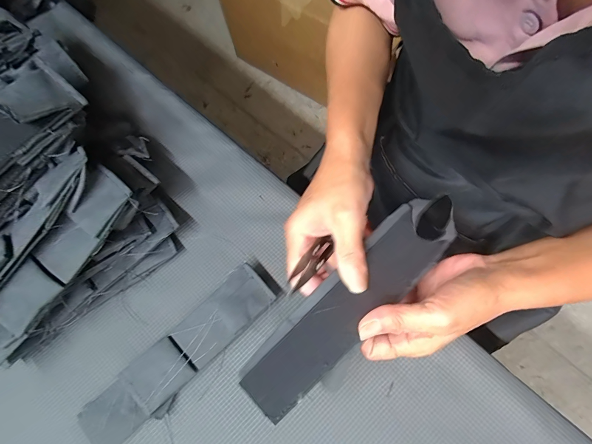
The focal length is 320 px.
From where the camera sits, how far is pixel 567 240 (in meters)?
0.23

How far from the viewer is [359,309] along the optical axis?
0.728 ft

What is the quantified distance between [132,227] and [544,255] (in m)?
0.35

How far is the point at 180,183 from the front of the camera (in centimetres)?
35.7

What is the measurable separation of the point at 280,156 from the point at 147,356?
1.06m

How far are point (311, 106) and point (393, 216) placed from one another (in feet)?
3.81

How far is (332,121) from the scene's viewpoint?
0.27 m

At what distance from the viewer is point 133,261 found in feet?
1.04

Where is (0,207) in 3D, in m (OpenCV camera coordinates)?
(-0.253, -0.012, 0.287)

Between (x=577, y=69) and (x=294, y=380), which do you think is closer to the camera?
(x=577, y=69)

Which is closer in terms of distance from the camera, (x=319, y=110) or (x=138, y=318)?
(x=138, y=318)

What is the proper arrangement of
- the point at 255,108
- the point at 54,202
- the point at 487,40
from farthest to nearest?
1. the point at 255,108
2. the point at 54,202
3. the point at 487,40

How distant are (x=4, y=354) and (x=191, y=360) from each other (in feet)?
0.49

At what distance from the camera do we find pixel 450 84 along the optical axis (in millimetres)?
161

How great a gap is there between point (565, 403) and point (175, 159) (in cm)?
131.0

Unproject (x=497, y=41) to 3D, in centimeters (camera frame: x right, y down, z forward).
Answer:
(12.7, -11.3, 19.5)

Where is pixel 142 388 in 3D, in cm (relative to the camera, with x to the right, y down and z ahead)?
(-13.4, 14.6, 28.6)

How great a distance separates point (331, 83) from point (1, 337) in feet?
1.16

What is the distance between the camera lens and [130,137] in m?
0.36

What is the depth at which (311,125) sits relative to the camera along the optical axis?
50.96 inches

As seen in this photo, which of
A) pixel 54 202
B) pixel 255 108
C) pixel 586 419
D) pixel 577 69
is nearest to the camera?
pixel 577 69

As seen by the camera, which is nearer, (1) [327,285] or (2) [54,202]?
(1) [327,285]

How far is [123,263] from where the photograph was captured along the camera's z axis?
0.32 m
